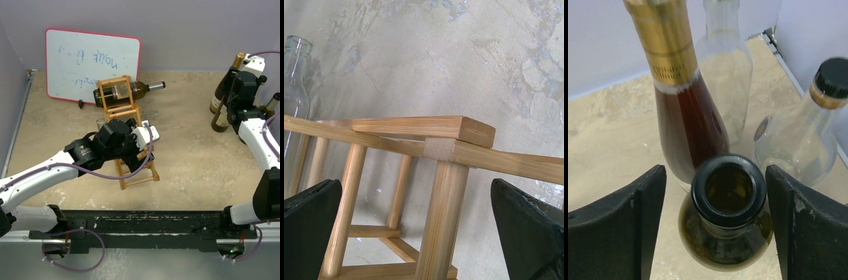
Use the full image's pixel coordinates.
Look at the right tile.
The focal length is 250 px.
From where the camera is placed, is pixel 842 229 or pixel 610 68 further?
pixel 610 68

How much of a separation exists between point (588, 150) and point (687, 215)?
0.310m

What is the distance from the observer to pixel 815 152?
240mm

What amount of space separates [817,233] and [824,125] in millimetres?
150

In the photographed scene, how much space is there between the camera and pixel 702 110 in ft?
0.633

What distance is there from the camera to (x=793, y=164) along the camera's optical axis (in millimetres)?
254

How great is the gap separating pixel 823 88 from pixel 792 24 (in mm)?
370

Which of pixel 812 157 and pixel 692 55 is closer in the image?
pixel 692 55

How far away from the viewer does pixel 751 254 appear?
7.01 inches

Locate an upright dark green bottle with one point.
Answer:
(726, 233)

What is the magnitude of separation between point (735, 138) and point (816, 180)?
0.157m

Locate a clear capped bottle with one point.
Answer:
(805, 134)

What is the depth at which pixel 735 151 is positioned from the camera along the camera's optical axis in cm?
41.4

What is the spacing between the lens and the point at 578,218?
0.073 m

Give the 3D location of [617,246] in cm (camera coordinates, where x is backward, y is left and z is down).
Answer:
(-7.9, 2.8, 3.3)

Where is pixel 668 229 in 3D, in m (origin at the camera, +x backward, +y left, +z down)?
(-0.371, 0.058, 0.130)

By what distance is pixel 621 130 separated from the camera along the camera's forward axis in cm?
44.4

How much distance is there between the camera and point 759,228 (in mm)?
178

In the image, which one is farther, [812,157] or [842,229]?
[812,157]
